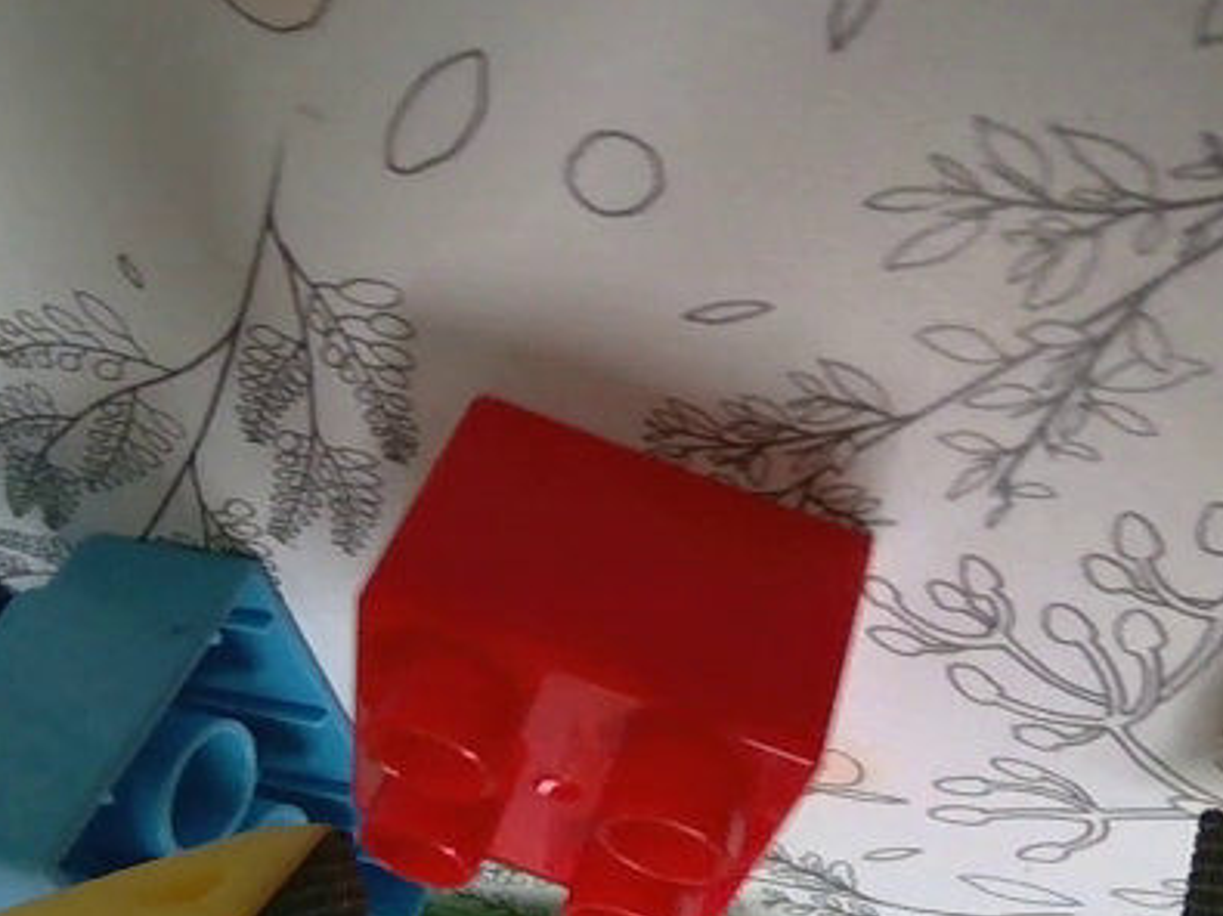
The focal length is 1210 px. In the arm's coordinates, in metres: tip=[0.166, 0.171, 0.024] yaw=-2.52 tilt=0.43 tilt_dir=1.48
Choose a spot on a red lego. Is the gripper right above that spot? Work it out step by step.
Red lego: pixel (608, 663)
Where the gripper would land: (826, 698)
Offset right in the picture ≈ -0.011 m
Offset up in the picture ≈ 0.026 m
Picture right, in the arm's axes = (cos(yaw), sin(yaw)) = (cos(-2.52), sin(-2.52)) = (-0.813, -0.582)
Picture up, in the arm's axes = (-sin(yaw), cos(yaw)) = (0.582, -0.813)
Move = offset right × picture right + offset up × picture up = -0.011 × (-0.813, -0.582) + 0.026 × (0.582, -0.813) = (0.024, -0.015) m
Goal = tip + move = (0.166, 0.171) + (0.024, -0.015) = (0.190, 0.156) m
Length of the move = √(0.024² + (-0.015)²) = 0.028 m
Lined up (within 0.02 m)? 0.028 ≥ 0.02, so no
